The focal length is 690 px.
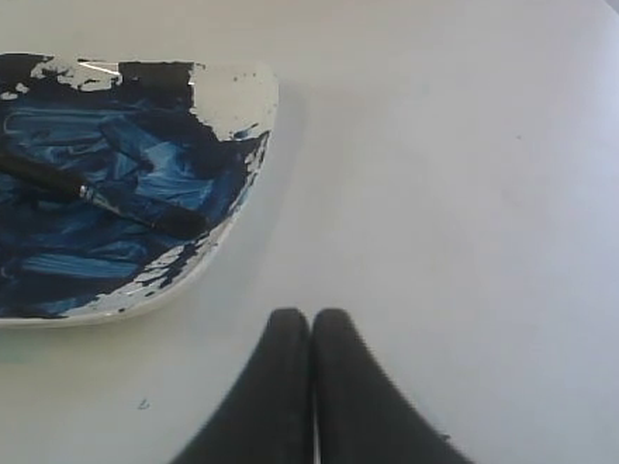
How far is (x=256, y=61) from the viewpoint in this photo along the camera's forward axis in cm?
51.7

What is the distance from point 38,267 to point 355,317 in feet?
0.541

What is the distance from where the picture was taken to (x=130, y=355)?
12.31 inches

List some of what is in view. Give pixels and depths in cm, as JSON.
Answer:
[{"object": "dish", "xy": [248, 96], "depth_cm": 44.8}, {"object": "brush", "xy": [17, 166], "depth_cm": 40.0}]

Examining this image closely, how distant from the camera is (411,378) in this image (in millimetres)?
294

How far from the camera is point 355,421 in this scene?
0.275ft

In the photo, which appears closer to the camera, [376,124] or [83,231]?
[83,231]

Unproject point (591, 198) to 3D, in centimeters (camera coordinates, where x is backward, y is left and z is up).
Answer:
(-37.0, -14.9, 1.8)

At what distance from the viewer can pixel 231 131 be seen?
1.427ft

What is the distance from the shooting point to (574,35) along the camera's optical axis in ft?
1.677

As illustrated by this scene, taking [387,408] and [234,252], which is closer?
[387,408]

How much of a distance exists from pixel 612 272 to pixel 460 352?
0.088 meters

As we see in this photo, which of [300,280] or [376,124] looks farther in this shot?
[376,124]

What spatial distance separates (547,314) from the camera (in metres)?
0.314

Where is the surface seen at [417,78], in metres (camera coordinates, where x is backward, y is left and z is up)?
(-0.480, -0.075, 0.108)

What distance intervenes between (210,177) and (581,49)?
28.6 cm

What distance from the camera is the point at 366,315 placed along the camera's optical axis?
1.051 feet

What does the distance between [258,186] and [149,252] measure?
76mm
